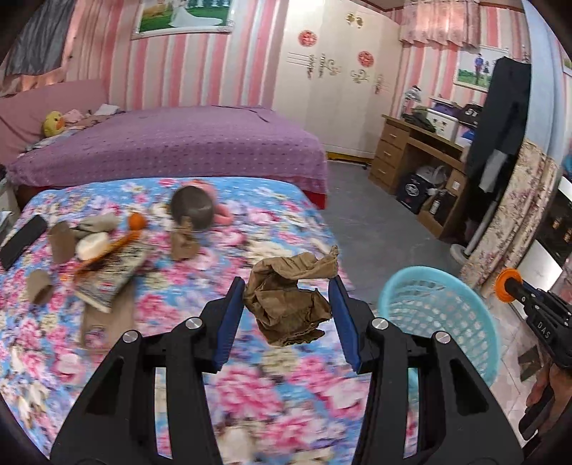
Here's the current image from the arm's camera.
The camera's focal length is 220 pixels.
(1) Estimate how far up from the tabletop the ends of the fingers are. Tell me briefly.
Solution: The drop is 11.2 cm.
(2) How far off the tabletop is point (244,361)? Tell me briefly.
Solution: It's 0.0 cm up.
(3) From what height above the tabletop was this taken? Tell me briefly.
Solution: The camera is at 21.8 cm.
